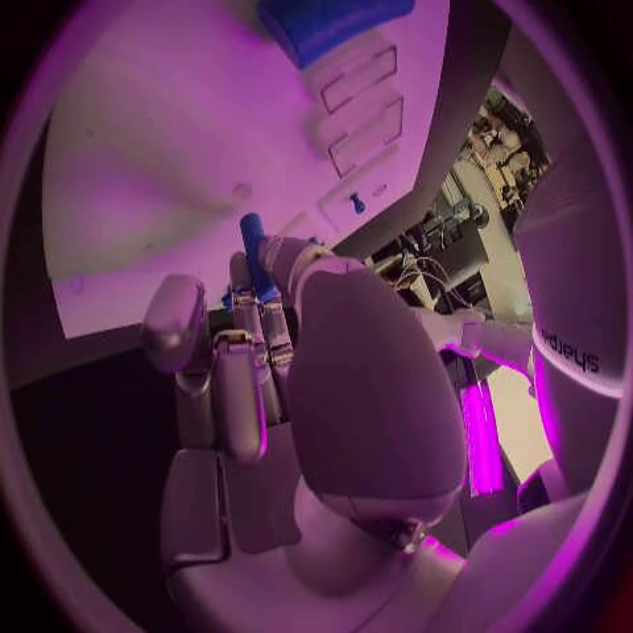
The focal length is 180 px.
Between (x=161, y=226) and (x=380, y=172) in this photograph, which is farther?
(x=380, y=172)

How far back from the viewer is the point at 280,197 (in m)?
0.154

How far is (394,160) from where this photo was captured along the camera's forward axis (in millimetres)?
174

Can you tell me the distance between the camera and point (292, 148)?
112 mm

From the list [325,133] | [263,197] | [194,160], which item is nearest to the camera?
[194,160]

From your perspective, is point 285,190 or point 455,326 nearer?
point 285,190

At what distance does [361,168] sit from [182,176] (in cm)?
16.8

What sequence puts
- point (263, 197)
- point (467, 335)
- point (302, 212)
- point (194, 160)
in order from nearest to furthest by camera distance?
point (194, 160), point (263, 197), point (302, 212), point (467, 335)

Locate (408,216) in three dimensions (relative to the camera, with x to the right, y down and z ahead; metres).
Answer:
(0.285, -0.235, 0.452)

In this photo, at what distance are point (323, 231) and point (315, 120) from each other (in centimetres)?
16.4

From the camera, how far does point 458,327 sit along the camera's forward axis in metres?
0.398

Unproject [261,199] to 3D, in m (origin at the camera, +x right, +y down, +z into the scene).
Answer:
(-0.045, -0.084, 0.144)

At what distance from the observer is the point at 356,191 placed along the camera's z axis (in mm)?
201

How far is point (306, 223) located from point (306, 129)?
117mm

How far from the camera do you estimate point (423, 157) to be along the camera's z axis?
19.9 cm

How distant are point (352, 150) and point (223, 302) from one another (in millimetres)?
251

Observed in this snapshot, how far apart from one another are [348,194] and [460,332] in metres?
0.448

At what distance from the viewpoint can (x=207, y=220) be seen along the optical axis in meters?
0.127

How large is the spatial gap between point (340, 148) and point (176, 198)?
0.124 m

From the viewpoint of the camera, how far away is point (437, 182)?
30.7 centimetres

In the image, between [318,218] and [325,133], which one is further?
[318,218]

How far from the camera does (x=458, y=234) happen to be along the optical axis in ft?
3.809

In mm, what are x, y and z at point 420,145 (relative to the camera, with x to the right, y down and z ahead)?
(140, -177, 165)
